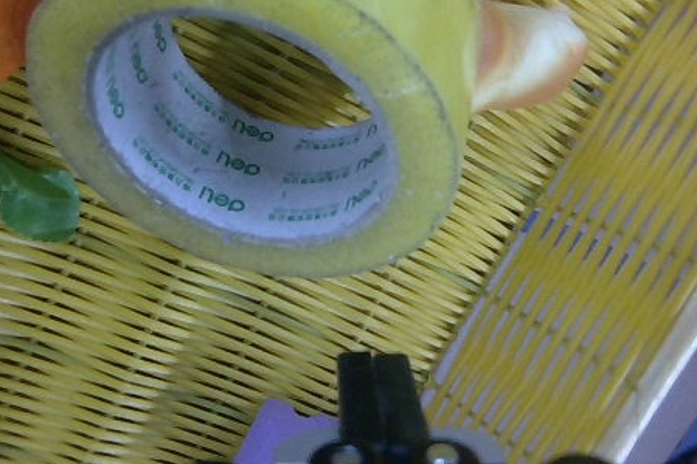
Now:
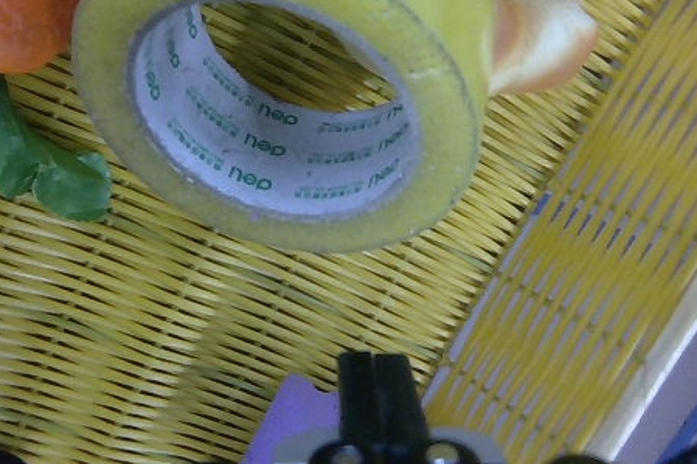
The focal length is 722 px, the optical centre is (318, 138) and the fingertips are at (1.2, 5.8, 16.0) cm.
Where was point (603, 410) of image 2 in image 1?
[593, 438]
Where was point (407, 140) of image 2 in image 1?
[384, 162]
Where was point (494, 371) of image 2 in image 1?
[481, 395]
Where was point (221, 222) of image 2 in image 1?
[191, 245]
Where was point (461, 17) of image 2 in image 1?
[440, 34]
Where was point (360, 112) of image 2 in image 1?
[340, 128]
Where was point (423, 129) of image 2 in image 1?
[400, 152]
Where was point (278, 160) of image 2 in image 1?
[252, 180]
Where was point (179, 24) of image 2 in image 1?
[144, 37]
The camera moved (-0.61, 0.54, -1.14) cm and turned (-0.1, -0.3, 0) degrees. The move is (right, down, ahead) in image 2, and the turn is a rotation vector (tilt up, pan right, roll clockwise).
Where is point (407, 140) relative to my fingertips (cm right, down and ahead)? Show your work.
Match in image 1: (384, 162)
Lens distortion: small
With the camera's turn undone = (384, 162) rotated by (0.1, 0.3, 0) degrees = (388, 161)
Disparity in y = 161 - 140 = 21 px
Pixels from centre = 161 - 138 = 23 px
Depth = (focal length · move down - pixels from centre · move ahead) / disparity = (722 · 0.54 - 23 · (-1.14)) / 21 = (389.88 - (-26.22)) / 21 = 416.1 / 21 = 19.8 cm
Right of the camera = (x - centre x) · depth / focal length = (407 - 318) · 19.8 / 722 = 2.4 cm
Down from the camera = (y - centre y) · depth / focal length = (140 - 138) · 19.8 / 722 = 0.1 cm
From the fingertips = (right, down, depth) - fingertips = (2.4, 0.1, 19.8) - (1.2, 5.8, 16.0) = (1.2, -5.7, 3.8) cm
Is that point where the fingertips would close? no
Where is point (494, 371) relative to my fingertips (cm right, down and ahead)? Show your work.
Match in image 1: (481, 395)
Lens distortion: small
With the camera's turn undone = (481, 395) rotated by (0.1, 0.3, 0) degrees = (485, 394)
Disparity in y = 394 - 371 = 23 px
Pixels from centre = 394 - 138 = 256 px
Depth = (focal length · move down - pixels from centre · move ahead) / disparity = (722 · 0.54 - 256 · (-1.14)) / 23 = (389.88 - (-291.84)) / 23 = 681.72 / 23 = 29.6 cm
Right of the camera = (x - centre x) · depth / focal length = (494 - 318) · 29.6 / 722 = 7.2 cm
Down from the camera = (y - centre y) · depth / focal length = (371 - 138) · 29.6 / 722 = 9.6 cm
From the fingertips = (right, down, depth) - fingertips = (7.2, 9.6, 29.6) - (1.2, 5.8, 16.0) = (6.0, 3.8, 13.6) cm
Is that point where the fingertips would close? no
